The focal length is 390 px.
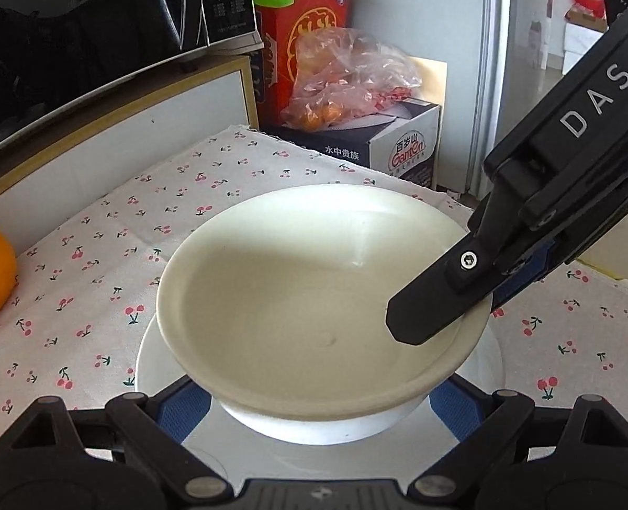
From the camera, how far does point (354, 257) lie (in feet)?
0.538

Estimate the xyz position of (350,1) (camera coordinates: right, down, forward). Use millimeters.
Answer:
(73, -532, 688)

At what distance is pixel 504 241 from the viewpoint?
0.082m

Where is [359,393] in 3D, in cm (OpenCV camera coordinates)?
(1.5, 4.7, 12.6)

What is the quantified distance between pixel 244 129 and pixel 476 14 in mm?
484

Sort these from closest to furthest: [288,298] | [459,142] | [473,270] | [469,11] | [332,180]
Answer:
[473,270] < [288,298] < [332,180] < [469,11] < [459,142]

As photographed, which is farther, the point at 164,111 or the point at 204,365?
the point at 164,111

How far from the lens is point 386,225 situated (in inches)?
6.14

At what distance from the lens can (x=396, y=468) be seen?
15.7 centimetres

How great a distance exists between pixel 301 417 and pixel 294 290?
0.258ft

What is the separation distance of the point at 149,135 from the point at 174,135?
36 mm

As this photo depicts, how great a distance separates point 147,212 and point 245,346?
25.7cm

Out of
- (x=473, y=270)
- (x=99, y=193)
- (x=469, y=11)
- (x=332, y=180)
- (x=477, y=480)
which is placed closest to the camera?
(x=477, y=480)

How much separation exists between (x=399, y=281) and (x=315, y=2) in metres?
0.620

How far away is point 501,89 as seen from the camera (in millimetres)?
614

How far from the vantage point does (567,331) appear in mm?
206

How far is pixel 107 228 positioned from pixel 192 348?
0.900 ft

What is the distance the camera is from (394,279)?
0.154m

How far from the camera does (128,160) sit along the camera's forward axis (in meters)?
0.405

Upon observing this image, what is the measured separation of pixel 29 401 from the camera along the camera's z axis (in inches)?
7.56

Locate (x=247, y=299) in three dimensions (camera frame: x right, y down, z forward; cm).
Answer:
(-2.6, 1.7, 15.0)

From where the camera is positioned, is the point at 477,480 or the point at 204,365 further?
the point at 204,365

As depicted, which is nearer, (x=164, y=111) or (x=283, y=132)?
(x=164, y=111)
